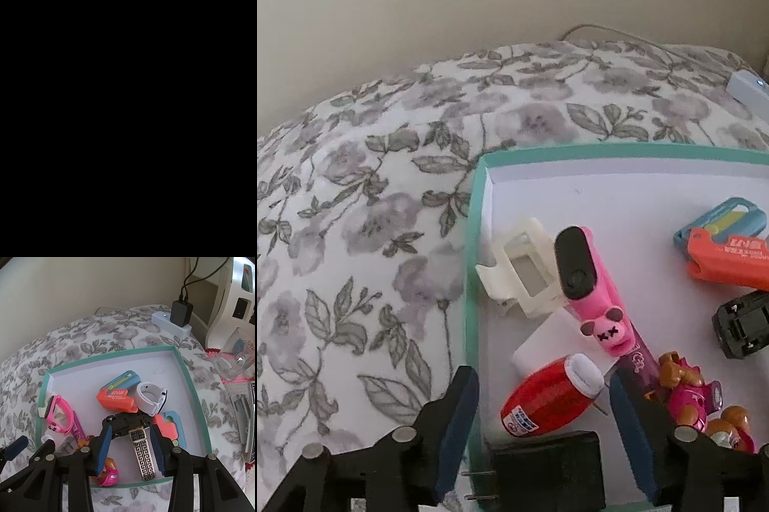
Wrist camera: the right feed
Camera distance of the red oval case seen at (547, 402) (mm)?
123 mm
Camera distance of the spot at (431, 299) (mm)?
214 mm
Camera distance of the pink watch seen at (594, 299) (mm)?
130 mm
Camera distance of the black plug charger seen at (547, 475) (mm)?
118 mm
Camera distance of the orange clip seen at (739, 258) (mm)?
152 mm
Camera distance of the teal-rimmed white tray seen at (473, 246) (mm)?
198 mm
